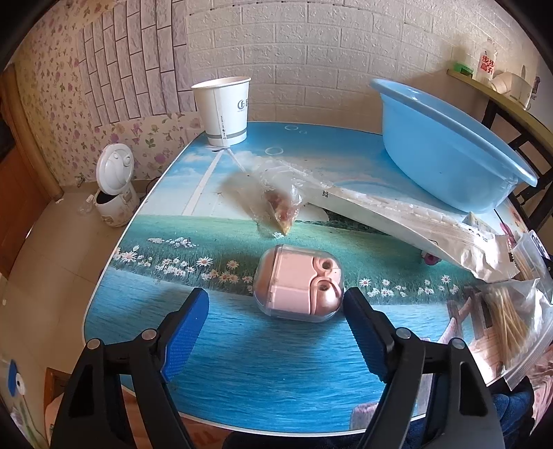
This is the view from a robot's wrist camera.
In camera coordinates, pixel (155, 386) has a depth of 4.2 cm.
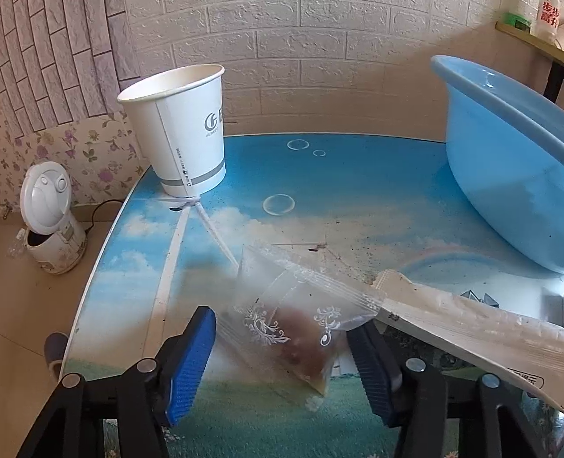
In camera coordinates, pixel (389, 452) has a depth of 7.8 cm.
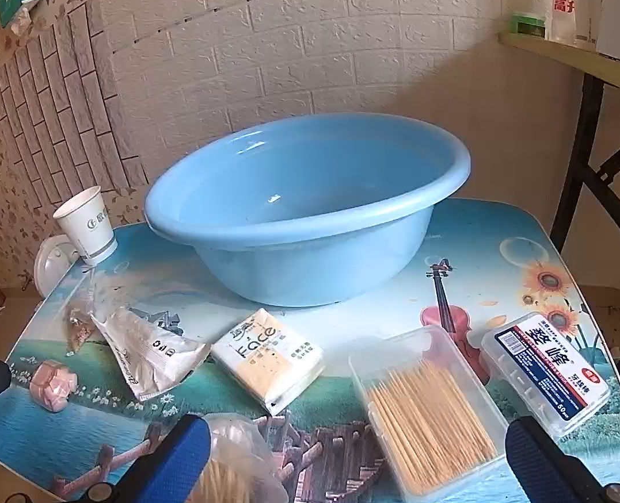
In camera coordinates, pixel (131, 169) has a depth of 90.2 cm.
